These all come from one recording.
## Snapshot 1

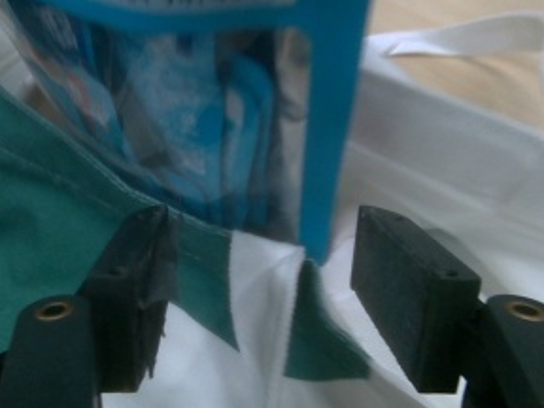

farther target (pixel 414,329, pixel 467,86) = Pixel 467,86.
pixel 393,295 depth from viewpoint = 9 cm.
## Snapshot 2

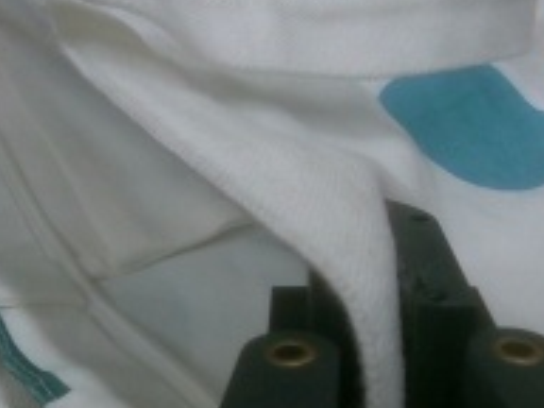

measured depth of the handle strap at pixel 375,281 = 8 cm.
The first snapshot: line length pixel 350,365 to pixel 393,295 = 11 cm.
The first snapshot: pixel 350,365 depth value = 19 cm.
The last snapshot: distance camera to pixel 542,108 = 22 cm.
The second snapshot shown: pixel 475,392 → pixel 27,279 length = 15 cm.
